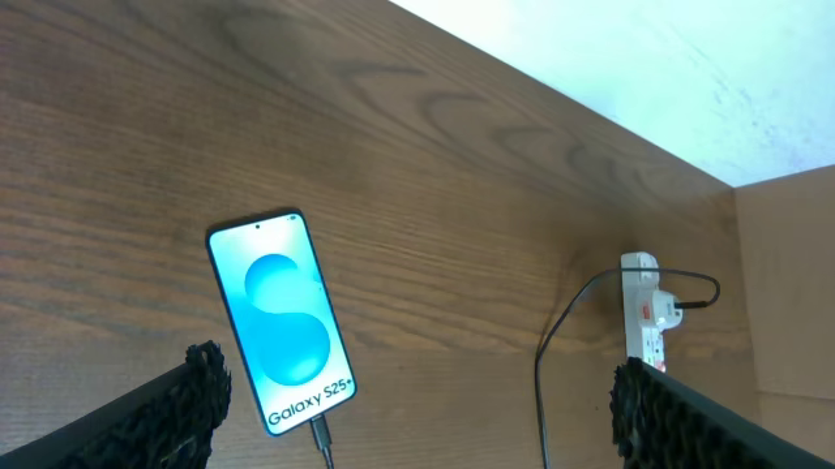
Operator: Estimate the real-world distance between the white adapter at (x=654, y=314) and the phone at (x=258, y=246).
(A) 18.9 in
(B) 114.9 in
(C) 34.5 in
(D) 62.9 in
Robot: A
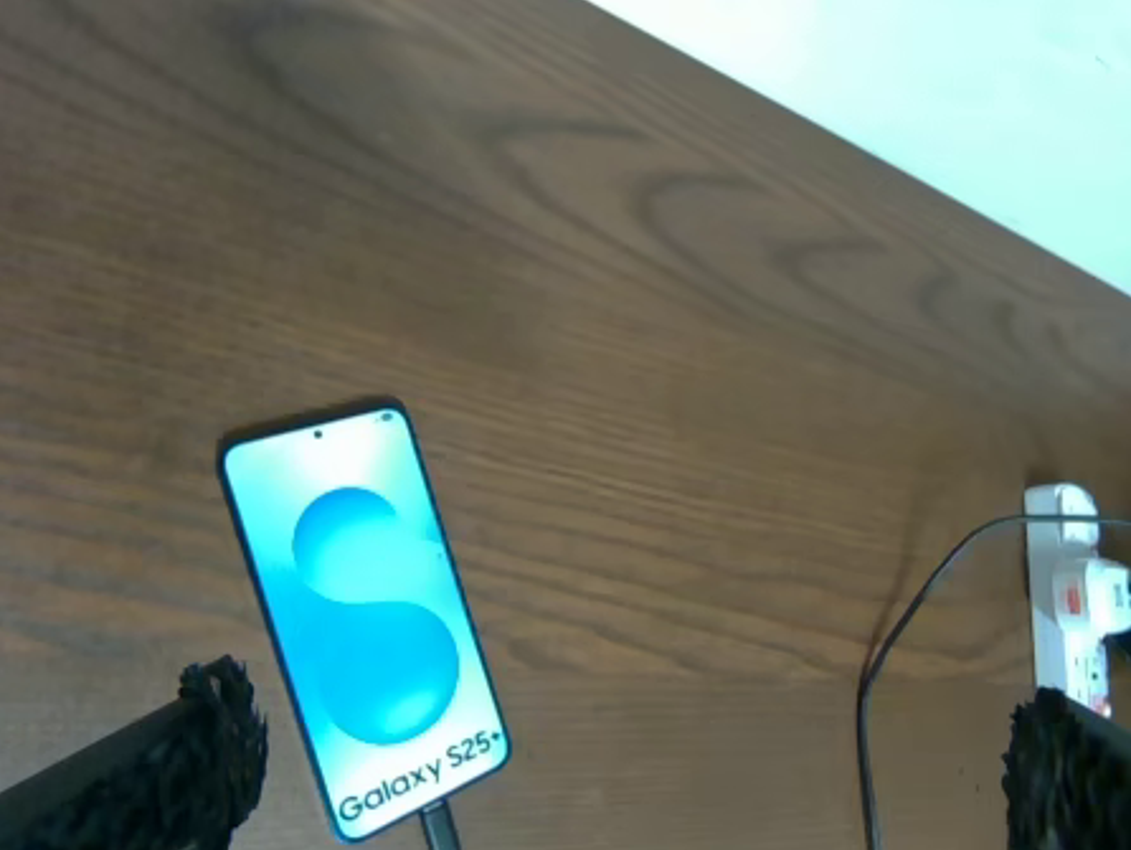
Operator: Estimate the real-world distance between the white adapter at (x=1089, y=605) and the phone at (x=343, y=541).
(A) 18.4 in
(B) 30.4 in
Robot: A
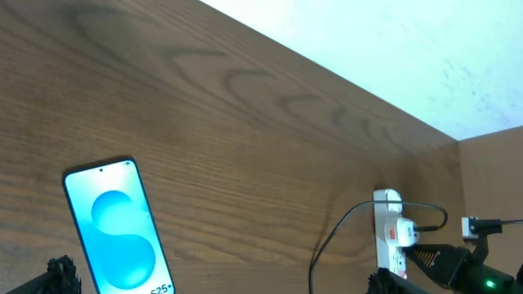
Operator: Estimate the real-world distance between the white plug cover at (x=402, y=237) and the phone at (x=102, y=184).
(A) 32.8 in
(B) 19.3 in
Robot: B
